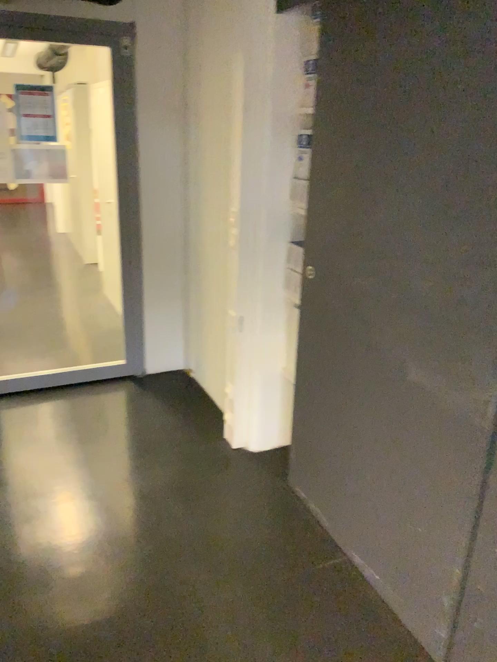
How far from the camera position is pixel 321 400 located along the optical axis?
2.23 m

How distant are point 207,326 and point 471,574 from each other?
2047 mm

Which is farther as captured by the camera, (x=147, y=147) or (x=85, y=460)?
(x=147, y=147)

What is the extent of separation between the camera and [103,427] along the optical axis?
120 inches

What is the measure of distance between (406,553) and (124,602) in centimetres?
98

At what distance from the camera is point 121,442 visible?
290cm

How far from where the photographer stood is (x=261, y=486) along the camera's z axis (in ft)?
8.48

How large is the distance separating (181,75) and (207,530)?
97.5 inches

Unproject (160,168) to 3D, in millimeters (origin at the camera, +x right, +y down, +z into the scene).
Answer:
(-523, -936, 3312)

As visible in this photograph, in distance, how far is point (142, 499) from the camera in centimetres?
246

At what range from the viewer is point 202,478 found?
2.63 metres

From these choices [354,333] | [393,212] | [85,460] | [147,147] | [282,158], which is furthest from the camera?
[147,147]

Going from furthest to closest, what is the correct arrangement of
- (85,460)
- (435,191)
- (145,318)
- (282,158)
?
1. (145,318)
2. (85,460)
3. (282,158)
4. (435,191)

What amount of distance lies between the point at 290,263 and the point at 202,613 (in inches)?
58.2

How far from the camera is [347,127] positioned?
1866 millimetres

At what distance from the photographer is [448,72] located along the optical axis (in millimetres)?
1437

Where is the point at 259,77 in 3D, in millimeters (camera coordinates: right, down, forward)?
(47, -1019, 2281)

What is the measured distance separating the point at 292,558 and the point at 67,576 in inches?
33.3

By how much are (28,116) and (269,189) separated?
4.91ft

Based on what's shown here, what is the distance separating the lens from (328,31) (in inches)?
76.0

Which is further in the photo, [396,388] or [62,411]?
[62,411]

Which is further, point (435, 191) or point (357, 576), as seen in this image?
point (357, 576)

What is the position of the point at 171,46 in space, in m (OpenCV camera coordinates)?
(-0.43, -1.57, 3.12)
